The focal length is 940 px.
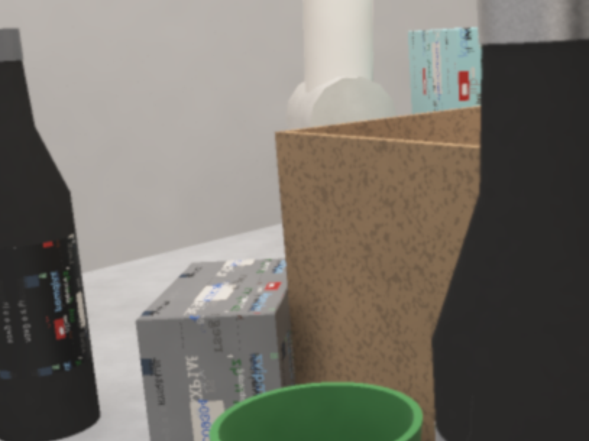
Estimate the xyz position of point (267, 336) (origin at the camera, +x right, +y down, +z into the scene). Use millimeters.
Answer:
(-14, 61, 495)

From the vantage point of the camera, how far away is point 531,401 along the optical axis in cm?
21.3

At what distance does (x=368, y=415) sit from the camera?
1.165ft

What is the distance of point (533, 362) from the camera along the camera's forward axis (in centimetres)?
21.3

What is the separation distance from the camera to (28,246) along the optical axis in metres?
0.533

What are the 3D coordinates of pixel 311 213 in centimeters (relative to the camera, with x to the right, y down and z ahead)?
(0.9, -0.4, 48.9)

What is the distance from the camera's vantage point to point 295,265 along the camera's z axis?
51.0 centimetres

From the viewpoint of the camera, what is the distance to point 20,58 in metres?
0.539

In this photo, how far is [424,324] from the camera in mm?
429

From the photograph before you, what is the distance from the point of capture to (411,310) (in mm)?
435

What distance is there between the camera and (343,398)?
0.359 metres
